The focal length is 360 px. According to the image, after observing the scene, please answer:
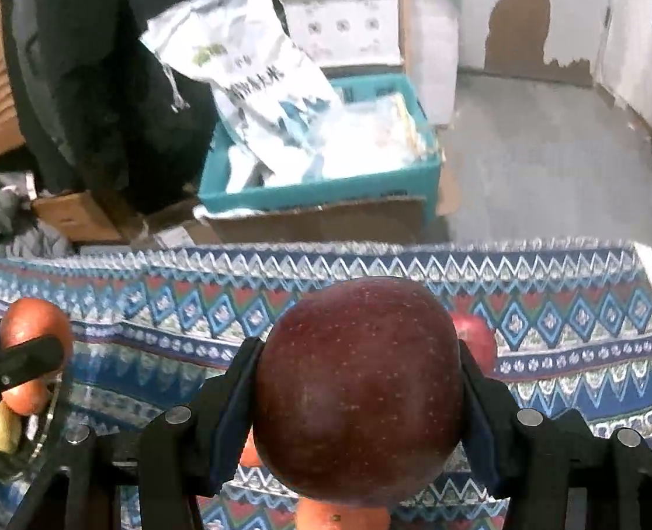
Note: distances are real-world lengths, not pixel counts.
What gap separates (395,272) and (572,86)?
1.618m

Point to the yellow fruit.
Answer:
(2,428)

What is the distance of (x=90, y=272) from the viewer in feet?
1.342

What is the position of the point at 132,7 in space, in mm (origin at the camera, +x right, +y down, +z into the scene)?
(-326, -410, 409)

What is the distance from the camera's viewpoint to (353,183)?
479 mm

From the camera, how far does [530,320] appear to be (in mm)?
302

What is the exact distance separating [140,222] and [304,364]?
107.0 centimetres

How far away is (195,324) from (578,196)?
1.033 metres

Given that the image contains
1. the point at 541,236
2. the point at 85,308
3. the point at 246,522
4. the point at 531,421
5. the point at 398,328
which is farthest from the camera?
the point at 541,236

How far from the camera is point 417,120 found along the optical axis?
1.709ft

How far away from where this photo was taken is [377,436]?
80 millimetres

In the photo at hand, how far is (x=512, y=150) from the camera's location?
99.9 cm

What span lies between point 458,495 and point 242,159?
0.561m

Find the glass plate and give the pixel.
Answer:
[51,422]

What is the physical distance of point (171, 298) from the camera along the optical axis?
36.6cm

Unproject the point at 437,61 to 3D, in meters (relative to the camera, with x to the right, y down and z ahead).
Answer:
(0.320, -0.602, 0.908)

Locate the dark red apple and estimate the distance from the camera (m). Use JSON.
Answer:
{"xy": [360, 392], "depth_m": 0.082}

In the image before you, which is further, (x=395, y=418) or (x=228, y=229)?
(x=228, y=229)

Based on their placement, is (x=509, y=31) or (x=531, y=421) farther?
(x=509, y=31)

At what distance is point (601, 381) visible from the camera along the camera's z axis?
0.244 metres

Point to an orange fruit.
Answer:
(27, 397)
